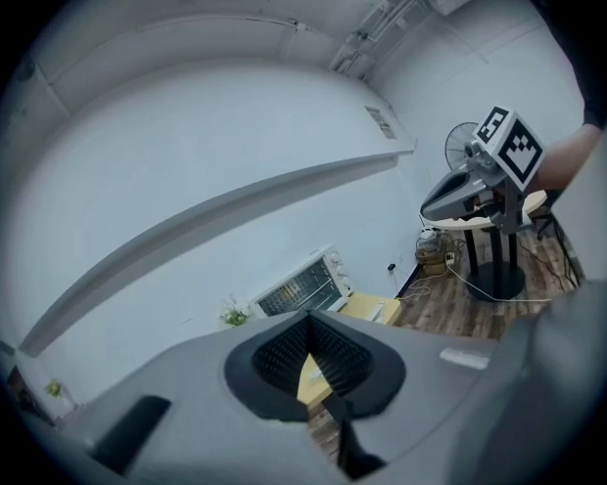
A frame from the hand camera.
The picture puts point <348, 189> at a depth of 1245 millimeters.
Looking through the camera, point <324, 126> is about 1038 millimeters away.
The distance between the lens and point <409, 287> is 1424 millimeters.
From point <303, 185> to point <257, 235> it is 504 millimeters.
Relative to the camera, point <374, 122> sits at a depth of 1419 millimeters.
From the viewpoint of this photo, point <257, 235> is 887 millimeters away.
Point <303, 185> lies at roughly 1062 millimeters from the camera.
